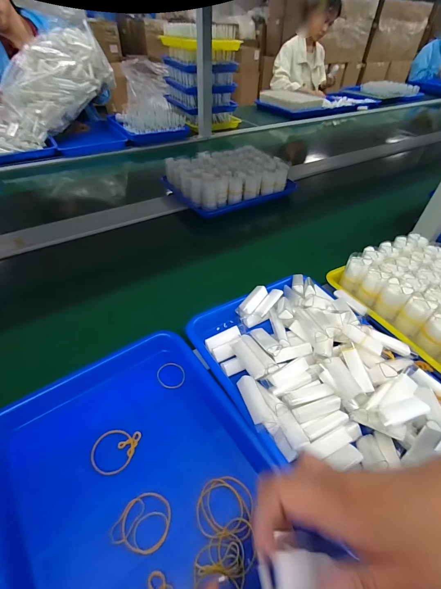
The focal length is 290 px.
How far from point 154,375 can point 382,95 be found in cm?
224.4

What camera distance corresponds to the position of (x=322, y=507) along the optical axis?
166mm

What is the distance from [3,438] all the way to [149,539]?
0.615ft

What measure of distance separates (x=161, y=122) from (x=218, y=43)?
0.358m

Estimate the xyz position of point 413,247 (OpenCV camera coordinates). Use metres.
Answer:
(0.339, -0.082, 0.503)

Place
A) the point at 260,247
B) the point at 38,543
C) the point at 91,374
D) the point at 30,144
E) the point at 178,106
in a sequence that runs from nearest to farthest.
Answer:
the point at 38,543 → the point at 91,374 → the point at 260,247 → the point at 30,144 → the point at 178,106

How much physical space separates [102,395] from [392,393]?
1.180ft

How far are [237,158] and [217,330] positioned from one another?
1.840 feet

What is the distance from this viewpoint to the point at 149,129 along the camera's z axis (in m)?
1.073

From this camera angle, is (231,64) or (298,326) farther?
(231,64)

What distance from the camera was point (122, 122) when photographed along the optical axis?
3.777ft

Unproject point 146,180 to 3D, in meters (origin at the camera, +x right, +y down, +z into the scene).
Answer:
(-0.371, -0.571, 1.443)

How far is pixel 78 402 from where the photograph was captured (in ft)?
1.203

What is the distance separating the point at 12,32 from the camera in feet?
3.429

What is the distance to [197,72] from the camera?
101.9 cm

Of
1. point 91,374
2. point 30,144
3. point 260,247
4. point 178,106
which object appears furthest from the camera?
point 178,106

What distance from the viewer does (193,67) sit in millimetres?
1052

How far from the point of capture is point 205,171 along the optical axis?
2.411 ft

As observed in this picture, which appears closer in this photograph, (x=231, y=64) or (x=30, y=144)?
(x=30, y=144)

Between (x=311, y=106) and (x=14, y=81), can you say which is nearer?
(x=14, y=81)

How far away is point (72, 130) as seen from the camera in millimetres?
1193

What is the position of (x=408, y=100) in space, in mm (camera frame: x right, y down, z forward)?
(1143, -1180, 1749)

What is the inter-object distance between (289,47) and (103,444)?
214.7cm
